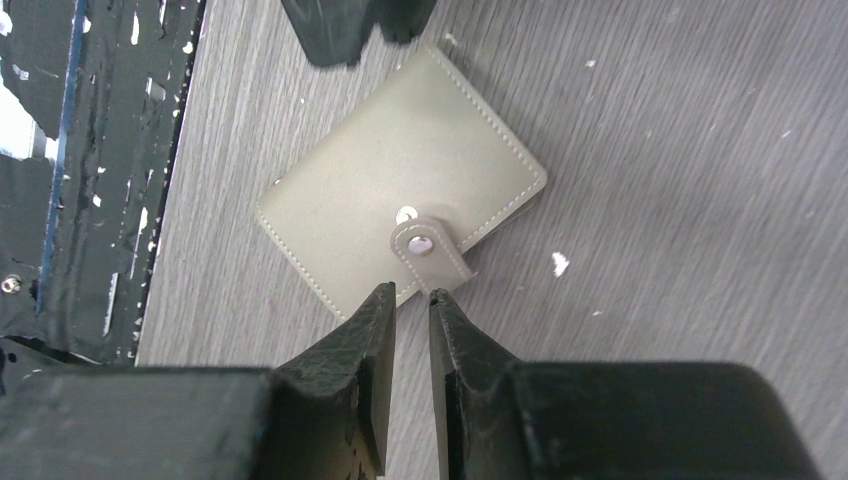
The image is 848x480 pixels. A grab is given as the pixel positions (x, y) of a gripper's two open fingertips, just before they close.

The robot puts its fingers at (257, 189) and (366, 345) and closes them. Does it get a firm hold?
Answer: No

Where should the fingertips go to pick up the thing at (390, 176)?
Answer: [[305, 143], [429, 298]]

